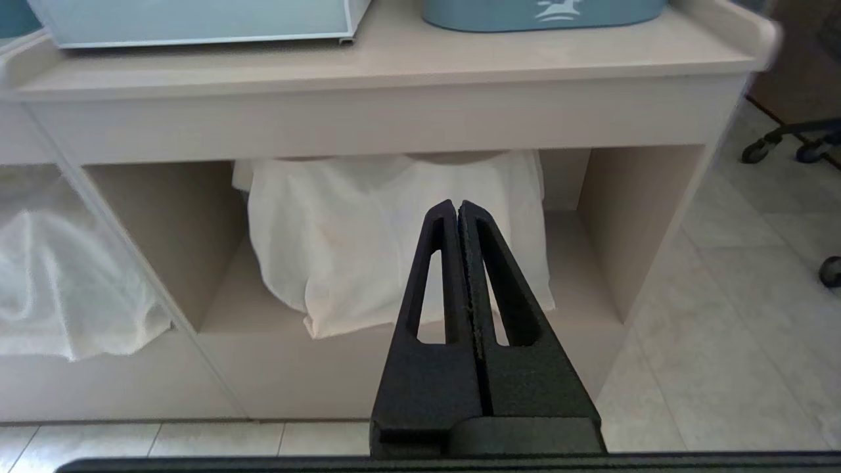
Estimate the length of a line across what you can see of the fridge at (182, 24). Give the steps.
Actual span ≈ 38.0 cm
Edge pixels: (43, 24), (358, 24)
Span in pixels = 358 - 43 = 315 px
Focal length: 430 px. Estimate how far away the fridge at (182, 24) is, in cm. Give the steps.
Depth = focal length · actual span / span in pixels = 430 · 38.0 / 315 = 51.9 cm
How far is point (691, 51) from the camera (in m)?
0.475
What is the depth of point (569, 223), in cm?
98.9
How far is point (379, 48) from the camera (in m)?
0.526
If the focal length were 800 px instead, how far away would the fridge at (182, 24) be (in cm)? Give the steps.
Depth = focal length · actual span / span in pixels = 800 · 38.0 / 315 = 96.5 cm
